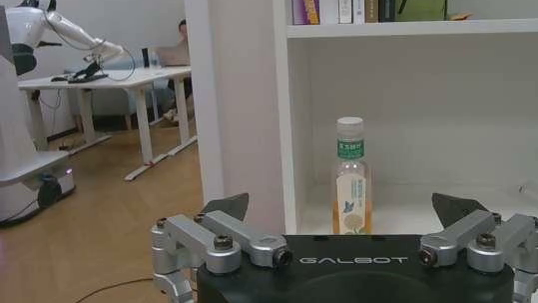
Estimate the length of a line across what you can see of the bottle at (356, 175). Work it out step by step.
Physical size ≈ 5.5 cm
Endpoints: (334, 175), (370, 175)
Size in pixels = 370 - 334 = 36 px
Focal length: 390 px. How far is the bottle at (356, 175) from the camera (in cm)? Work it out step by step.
Depth = focal length × physical size / size in pixels = 390 × 5.5 / 36 = 59.6 cm
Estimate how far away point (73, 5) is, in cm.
406.2
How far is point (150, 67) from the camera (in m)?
4.07
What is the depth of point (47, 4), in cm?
262.1
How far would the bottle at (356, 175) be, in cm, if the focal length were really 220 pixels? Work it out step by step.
Depth = focal length × physical size / size in pixels = 220 × 5.5 / 36 = 33.6 cm
